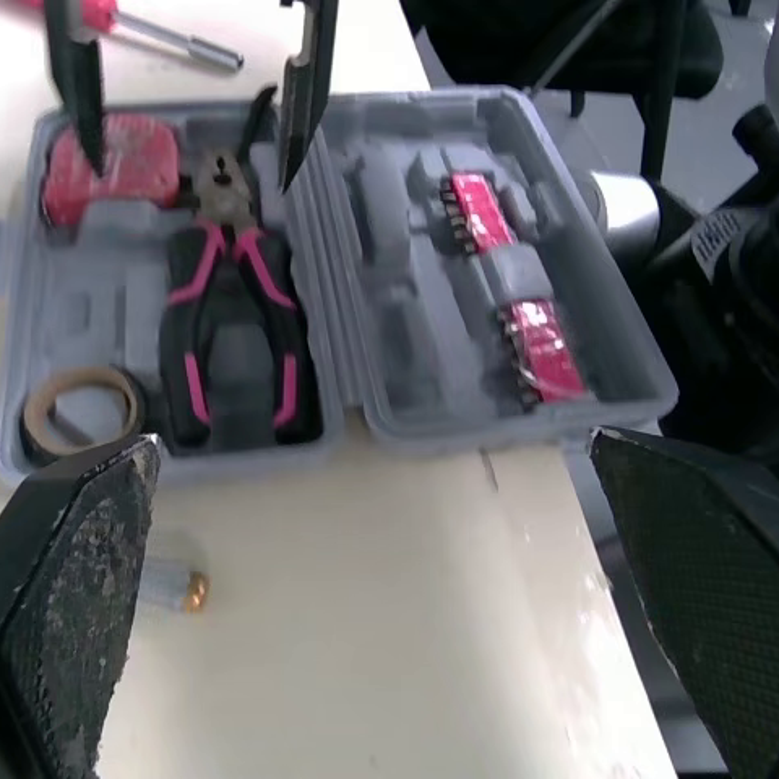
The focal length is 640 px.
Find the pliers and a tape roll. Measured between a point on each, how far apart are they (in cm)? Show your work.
Pliers: at (228, 266), depth ≈ 25.9 cm
Tape roll: at (44, 447), depth ≈ 20.8 cm
Gap across the image ≈ 8.7 cm
Depth gap = 25.9 − 20.8 = 5.1 cm
Total distance = √(gap across the image² + depth gap²) = √(8.7² + 5.1²) = 10.1 cm
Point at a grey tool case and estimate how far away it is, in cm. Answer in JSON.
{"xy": [408, 344], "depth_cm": 24.8}
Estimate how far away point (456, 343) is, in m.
0.252
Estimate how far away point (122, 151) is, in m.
0.281
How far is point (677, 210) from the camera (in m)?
0.391
